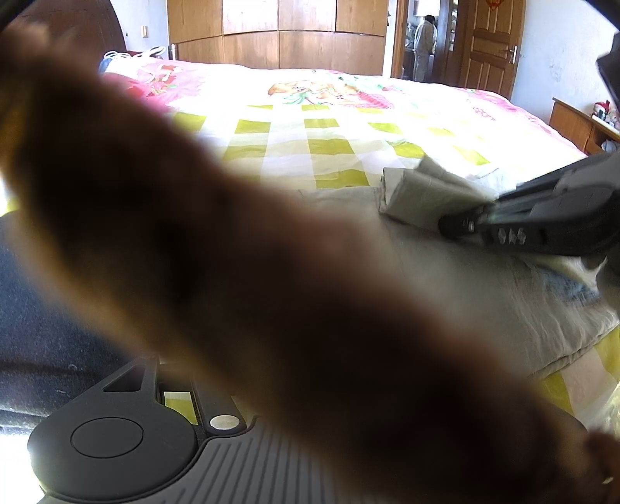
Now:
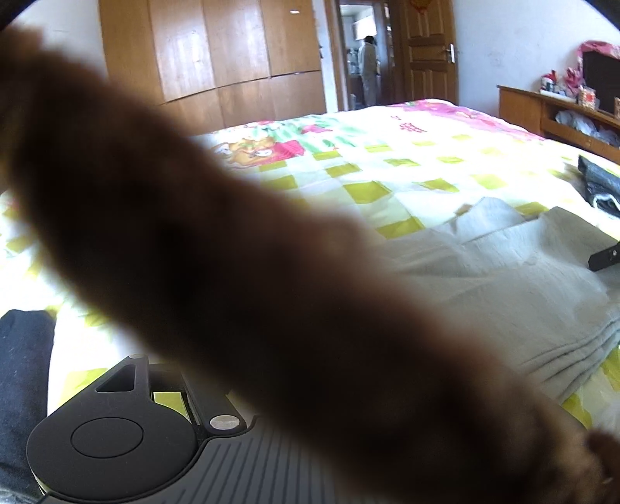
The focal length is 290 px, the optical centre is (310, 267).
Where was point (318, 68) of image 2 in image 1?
[382, 34]
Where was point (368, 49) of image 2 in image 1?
[427, 27]
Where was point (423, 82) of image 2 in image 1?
[479, 73]
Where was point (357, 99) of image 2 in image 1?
[405, 72]
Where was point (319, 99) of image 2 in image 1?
[378, 64]
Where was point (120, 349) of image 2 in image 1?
hidden
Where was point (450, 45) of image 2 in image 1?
[514, 47]
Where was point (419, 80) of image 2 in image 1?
[475, 70]
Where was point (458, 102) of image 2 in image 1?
[511, 101]
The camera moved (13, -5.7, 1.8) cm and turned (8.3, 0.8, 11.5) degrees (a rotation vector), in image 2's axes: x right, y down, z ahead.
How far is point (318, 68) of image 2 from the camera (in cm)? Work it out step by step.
Same point in image 1: (382, 34)
Lens distortion: too large to triangulate
Depth by eye ~ 191.3 cm
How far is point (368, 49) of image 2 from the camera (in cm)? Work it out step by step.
Same point in image 1: (427, 27)
Lens distortion: too large to triangulate
Depth by eye ~ 385.3 cm
